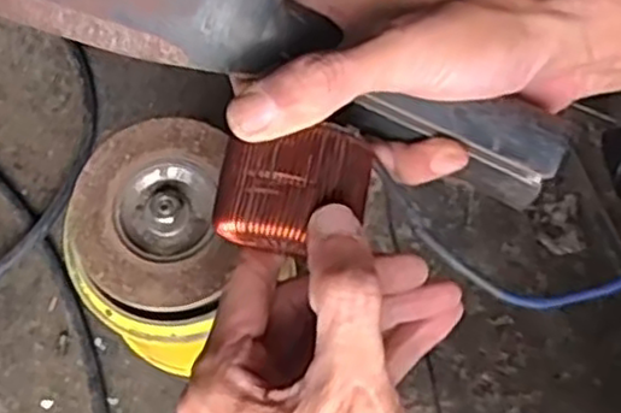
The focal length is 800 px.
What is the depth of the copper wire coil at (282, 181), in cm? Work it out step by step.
Endpoints: (217, 189), (368, 189)
True size ≈ 4.9 cm
Apparent size = 368 - 217 = 151 px
Depth = focal length * true size / apparent size = 800 * 4.9 / 151 = 26.0 cm
